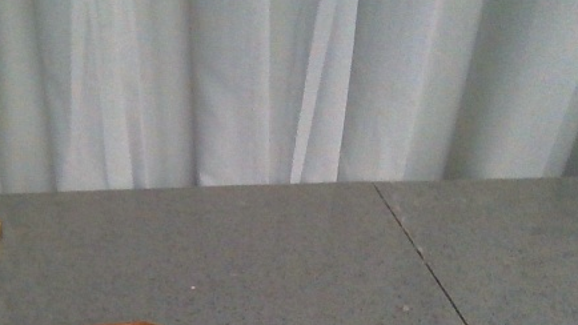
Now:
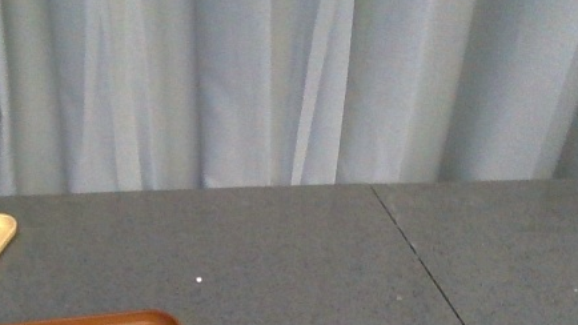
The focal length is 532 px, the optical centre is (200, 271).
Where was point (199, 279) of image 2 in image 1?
[192, 286]
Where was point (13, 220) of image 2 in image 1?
out of view
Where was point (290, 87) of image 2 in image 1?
[290, 80]
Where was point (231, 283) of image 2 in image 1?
[226, 291]
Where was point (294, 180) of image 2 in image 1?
[294, 177]
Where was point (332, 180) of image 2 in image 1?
[333, 178]
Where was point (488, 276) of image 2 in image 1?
[499, 283]
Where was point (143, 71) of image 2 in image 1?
[133, 62]
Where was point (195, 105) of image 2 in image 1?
[189, 99]
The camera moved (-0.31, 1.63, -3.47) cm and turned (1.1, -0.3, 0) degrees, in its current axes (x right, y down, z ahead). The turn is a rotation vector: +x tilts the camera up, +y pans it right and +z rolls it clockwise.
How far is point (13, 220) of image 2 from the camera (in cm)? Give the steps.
Match in image 1: out of view, so can't triangulate
Depth by eye ≈ 63.8 cm
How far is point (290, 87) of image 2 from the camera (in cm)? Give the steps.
Match in image 1: (290, 80)
Lens distortion: small
With the camera's turn undone = (290, 80) rotated by (-1.1, 0.3, 0) degrees = (292, 91)
Disparity in y = 91 − 87 = 4 px, too small to triangulate
Depth by eye ≈ 64.2 cm
